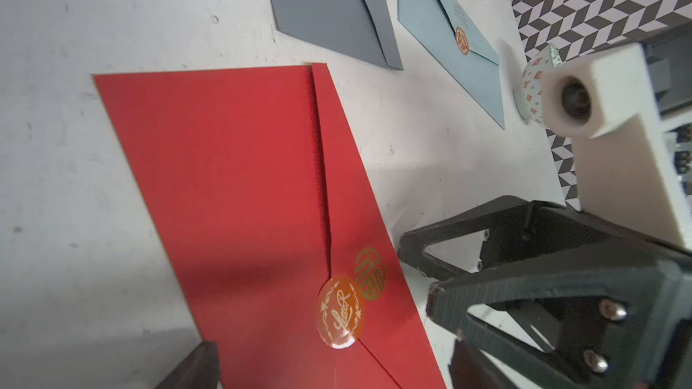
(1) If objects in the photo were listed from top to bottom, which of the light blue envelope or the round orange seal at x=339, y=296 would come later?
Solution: the round orange seal
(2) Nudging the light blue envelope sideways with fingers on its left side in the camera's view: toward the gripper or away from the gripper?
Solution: away from the gripper
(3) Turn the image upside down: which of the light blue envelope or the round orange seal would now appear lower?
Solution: the light blue envelope
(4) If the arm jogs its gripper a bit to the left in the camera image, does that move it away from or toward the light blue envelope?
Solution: away from
